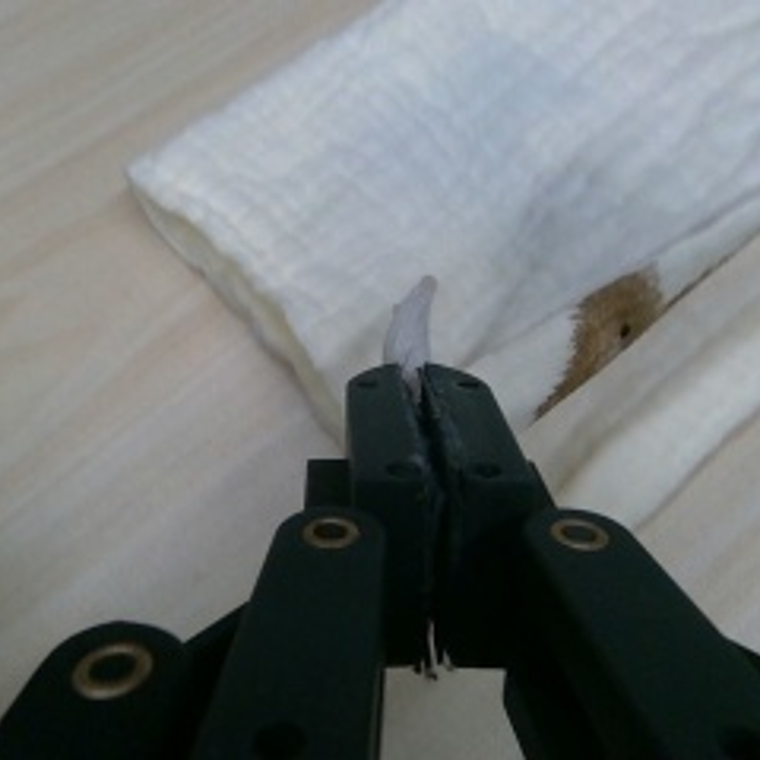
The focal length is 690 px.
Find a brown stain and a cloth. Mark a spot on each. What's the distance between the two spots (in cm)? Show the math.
Brown stain: at (619, 308), depth ≈ 15.9 cm
Cloth: at (546, 153), depth ≈ 18.1 cm
Gap across the image ≈ 4.5 cm
Depth gap = 18.1 - 15.9 = 2.2 cm
Straight-line distance = sqrt(gap across the image^2 + depth gap^2) = sqrt(4.5^2 + 2.2^2) = 5.0 cm
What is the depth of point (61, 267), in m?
0.180
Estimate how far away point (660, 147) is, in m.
0.179
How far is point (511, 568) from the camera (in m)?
0.077
